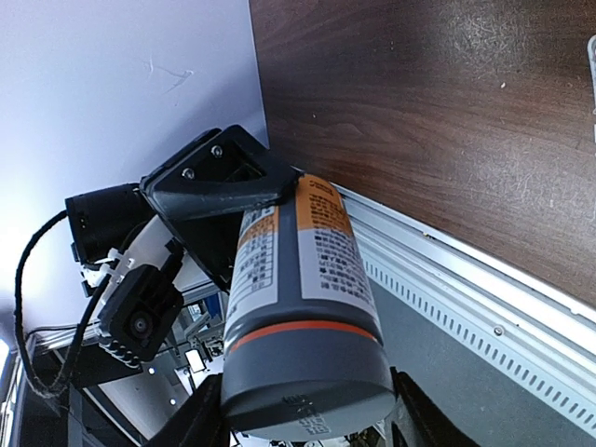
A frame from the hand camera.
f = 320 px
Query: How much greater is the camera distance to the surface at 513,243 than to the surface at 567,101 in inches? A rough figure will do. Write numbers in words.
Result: Three inches.
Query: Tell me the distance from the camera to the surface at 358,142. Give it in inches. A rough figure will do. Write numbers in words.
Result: Sixteen inches.
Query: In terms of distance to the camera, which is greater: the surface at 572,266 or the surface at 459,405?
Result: The surface at 459,405.
